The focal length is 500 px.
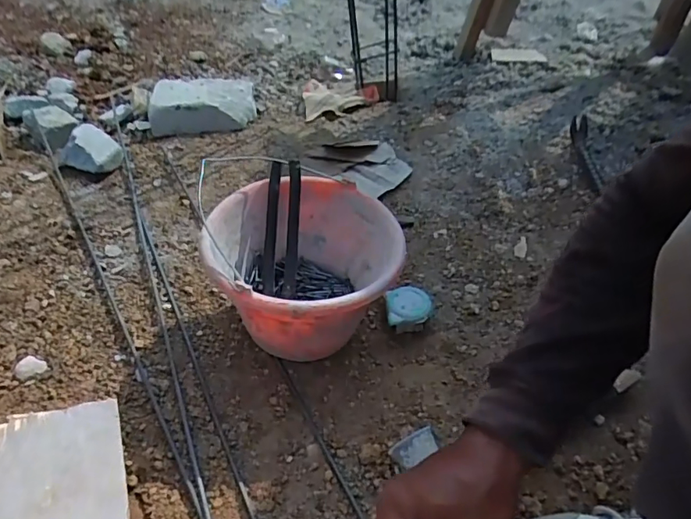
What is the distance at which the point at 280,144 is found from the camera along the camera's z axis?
3.461 ft

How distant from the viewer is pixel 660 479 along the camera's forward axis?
0.349m

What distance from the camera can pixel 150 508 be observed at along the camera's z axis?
1.697ft

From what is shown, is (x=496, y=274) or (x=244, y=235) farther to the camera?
(x=496, y=274)

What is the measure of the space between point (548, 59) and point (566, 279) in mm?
1290

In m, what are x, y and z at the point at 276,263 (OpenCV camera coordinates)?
(-0.101, 0.006, 0.721)

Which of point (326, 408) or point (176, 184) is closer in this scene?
point (326, 408)

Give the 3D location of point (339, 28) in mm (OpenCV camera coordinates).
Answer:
(-21, -679, 1469)

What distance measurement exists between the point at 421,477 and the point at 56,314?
0.576 m

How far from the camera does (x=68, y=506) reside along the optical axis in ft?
1.426

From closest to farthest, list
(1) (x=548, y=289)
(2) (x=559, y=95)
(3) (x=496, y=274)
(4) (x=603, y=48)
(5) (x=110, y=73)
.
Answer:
(1) (x=548, y=289) → (3) (x=496, y=274) → (2) (x=559, y=95) → (5) (x=110, y=73) → (4) (x=603, y=48)

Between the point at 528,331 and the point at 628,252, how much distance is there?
3.42 inches

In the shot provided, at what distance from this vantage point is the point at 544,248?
2.817ft

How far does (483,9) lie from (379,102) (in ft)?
1.310

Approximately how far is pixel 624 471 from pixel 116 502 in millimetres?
540

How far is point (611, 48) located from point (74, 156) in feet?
4.969

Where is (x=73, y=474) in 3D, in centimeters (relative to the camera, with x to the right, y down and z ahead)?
(-26.0, 20.5, 45.5)

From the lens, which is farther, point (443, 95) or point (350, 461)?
point (443, 95)

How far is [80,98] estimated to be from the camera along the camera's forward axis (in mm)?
1247

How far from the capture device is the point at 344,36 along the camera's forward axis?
143.6 cm

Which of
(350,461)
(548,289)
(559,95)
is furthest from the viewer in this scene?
(559,95)

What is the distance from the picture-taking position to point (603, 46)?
1583 millimetres

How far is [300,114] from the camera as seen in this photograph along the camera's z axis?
119.9 cm
